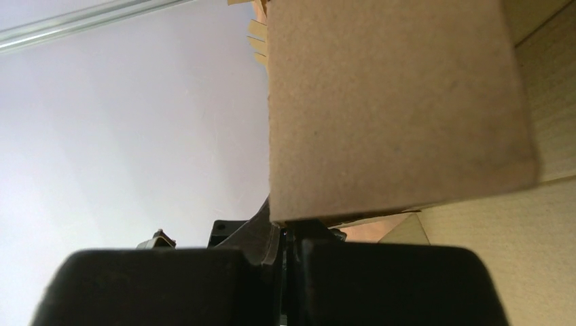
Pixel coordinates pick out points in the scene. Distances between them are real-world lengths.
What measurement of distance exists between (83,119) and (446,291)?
0.83 meters

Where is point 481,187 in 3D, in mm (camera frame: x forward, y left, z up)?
(69, -47, -6)

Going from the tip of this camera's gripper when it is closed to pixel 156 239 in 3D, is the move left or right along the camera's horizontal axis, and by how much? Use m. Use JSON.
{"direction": "left", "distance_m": 0.107}

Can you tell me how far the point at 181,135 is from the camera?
712 millimetres

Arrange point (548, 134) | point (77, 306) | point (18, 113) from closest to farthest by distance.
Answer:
1. point (77, 306)
2. point (548, 134)
3. point (18, 113)

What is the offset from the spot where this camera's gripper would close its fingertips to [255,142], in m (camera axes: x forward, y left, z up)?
(0.582, 0.067, 0.064)

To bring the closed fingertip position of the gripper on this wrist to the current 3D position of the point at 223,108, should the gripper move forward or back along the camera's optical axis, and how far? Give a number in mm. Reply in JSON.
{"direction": "forward", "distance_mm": 567}

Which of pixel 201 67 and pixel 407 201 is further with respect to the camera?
pixel 201 67

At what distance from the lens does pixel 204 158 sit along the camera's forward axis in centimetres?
72.2

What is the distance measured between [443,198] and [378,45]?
0.04m

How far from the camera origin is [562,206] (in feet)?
0.36

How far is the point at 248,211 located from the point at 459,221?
61.0 cm

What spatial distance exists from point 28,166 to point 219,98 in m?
0.47

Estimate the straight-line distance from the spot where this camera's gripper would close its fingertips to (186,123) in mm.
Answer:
618

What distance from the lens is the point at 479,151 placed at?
0.07 m

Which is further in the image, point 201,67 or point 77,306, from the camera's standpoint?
point 201,67

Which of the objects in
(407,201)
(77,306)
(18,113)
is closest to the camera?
(77,306)

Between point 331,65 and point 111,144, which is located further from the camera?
point 111,144

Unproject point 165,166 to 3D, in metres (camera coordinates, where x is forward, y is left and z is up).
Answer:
(0.714, 0.294, -0.011)

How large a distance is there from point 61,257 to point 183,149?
0.40m

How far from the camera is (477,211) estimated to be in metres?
0.16

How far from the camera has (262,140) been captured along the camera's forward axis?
73.2 cm

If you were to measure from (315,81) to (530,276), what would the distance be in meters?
0.14

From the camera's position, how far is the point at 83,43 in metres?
0.67

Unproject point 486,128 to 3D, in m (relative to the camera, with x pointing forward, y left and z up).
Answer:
(0.070, -0.049, 0.008)

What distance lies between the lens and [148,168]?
0.71 m

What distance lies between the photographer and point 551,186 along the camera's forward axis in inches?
4.34
